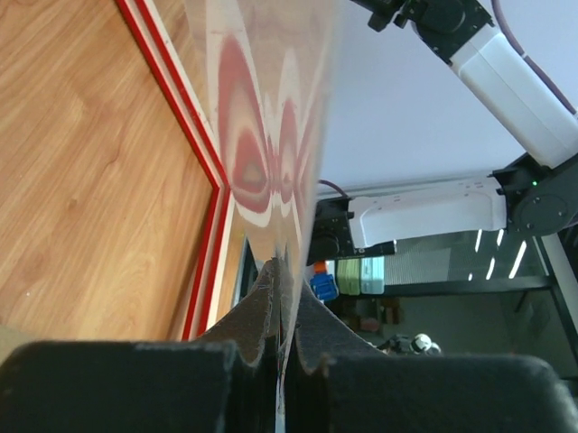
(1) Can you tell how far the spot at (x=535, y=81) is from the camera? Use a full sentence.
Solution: Along the camera's viewing axis, the spot at (x=535, y=81) is 40 centimeters out.
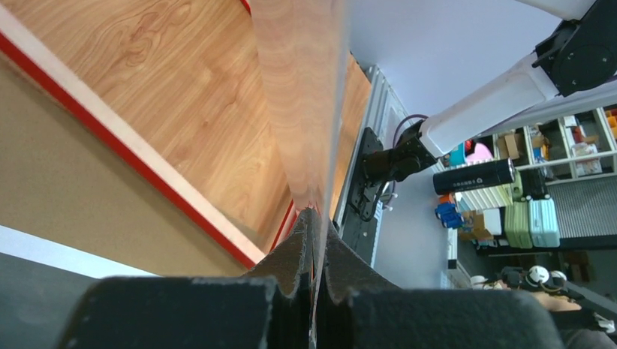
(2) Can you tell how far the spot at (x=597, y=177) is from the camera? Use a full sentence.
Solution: Along the camera's viewing axis, the spot at (x=597, y=177) is 340 centimeters out.
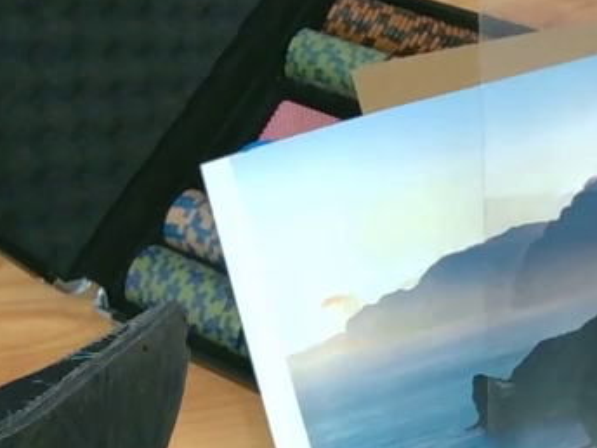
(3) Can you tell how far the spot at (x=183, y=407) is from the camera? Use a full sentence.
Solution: Along the camera's viewing axis, the spot at (x=183, y=407) is 46 centimeters out.
